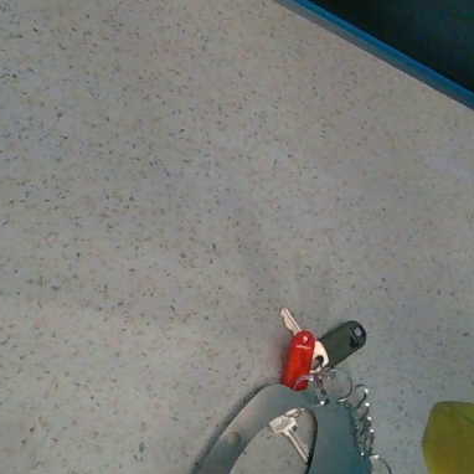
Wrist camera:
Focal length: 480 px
In reality, the dark key is 25 mm wide.
The distance from the camera to the dark key comes out to 369 mm.
